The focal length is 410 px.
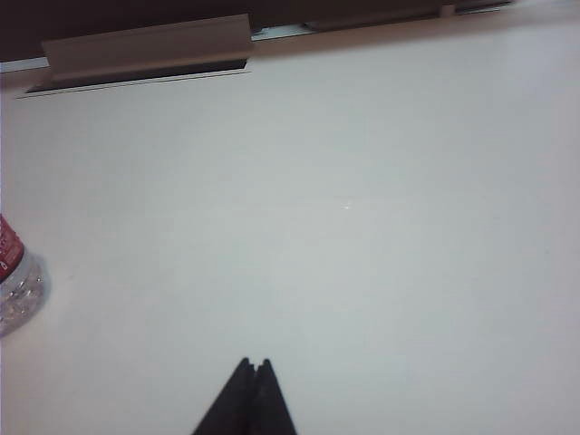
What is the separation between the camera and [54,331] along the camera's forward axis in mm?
267

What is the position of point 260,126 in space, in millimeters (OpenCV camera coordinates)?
(-39, -100, 461)

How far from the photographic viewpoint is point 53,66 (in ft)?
2.378

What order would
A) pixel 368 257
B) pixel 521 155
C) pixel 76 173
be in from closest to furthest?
1. pixel 368 257
2. pixel 521 155
3. pixel 76 173

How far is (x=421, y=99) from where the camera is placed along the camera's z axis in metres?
0.457

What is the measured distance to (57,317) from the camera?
0.277 m

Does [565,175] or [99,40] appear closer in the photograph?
[565,175]

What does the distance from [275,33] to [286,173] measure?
46.0 cm

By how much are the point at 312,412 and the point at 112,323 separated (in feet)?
0.470

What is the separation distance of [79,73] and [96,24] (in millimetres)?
90

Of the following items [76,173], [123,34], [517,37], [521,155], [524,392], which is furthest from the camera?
[123,34]

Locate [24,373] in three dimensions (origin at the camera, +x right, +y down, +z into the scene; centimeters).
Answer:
(-16.1, 9.4, 24.5)

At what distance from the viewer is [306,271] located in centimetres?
27.7

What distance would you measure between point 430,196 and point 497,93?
0.645 ft

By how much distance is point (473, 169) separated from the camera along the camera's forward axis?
1.118 ft

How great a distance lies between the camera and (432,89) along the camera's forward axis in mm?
472

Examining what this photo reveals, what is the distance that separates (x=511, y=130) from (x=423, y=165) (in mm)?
96

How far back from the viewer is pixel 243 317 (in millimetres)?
255

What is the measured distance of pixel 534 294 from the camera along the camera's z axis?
0.239m

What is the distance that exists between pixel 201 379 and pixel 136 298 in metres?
0.085

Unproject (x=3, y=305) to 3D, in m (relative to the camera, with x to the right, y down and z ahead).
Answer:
(-0.183, 0.056, 0.259)

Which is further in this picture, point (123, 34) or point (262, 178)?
point (123, 34)

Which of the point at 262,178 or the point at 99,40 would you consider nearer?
the point at 262,178
